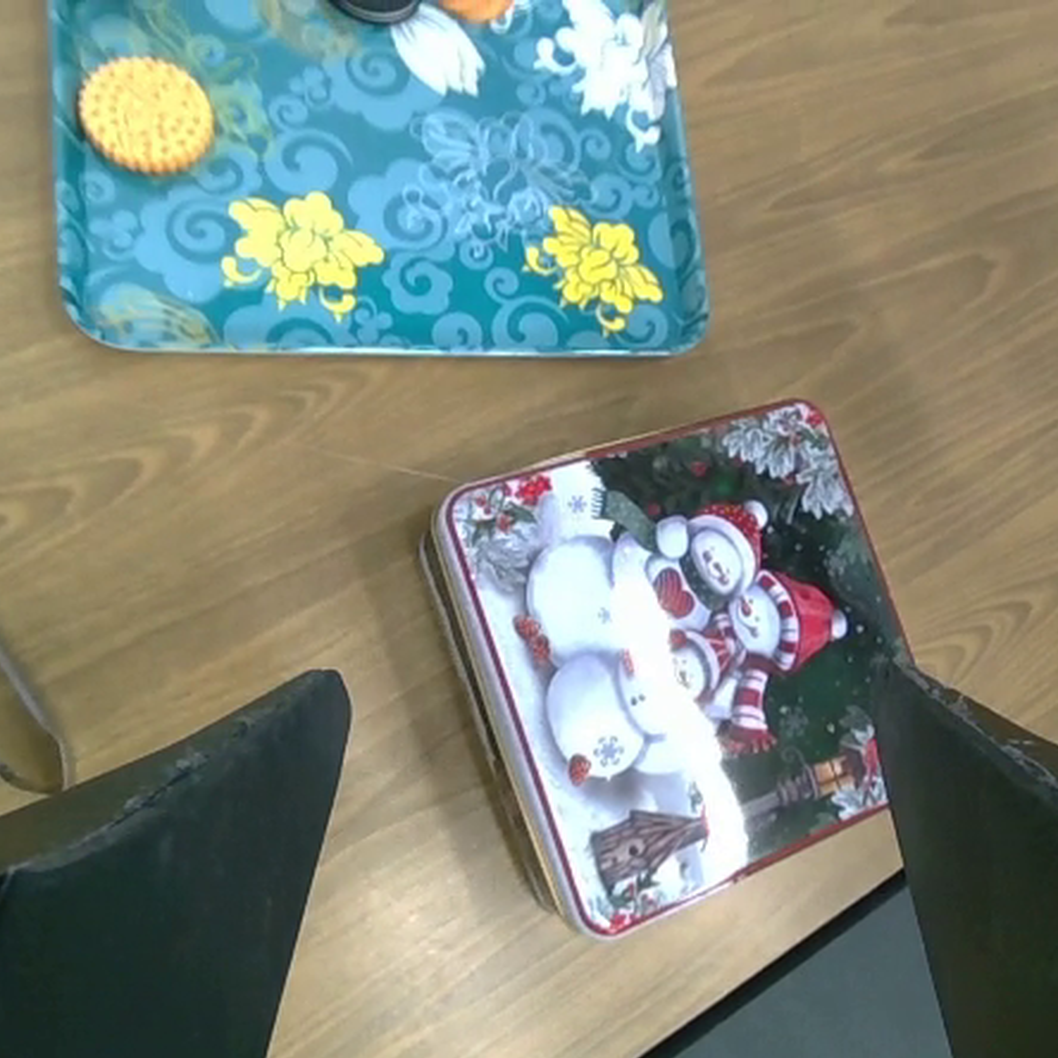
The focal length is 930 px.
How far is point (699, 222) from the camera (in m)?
0.459
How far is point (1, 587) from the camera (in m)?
0.333
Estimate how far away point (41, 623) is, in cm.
33.5
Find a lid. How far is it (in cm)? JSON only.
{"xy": [670, 596], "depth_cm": 35.4}
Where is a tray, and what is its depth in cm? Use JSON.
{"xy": [492, 153], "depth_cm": 42.3}
